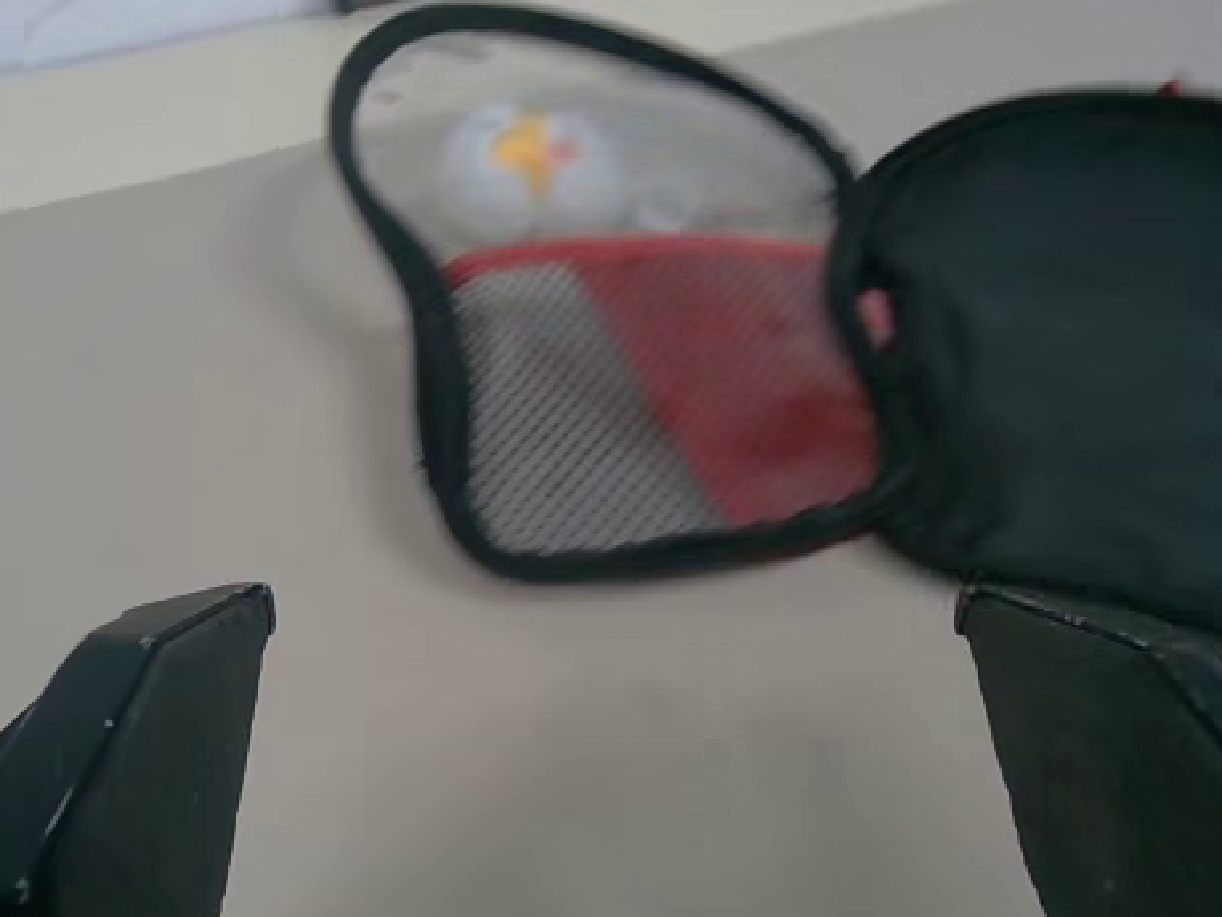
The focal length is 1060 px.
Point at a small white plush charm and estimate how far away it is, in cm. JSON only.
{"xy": [524, 174], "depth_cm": 32.8}
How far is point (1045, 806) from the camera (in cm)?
8.9
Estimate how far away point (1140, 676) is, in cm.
7.6
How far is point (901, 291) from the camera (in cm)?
28.5
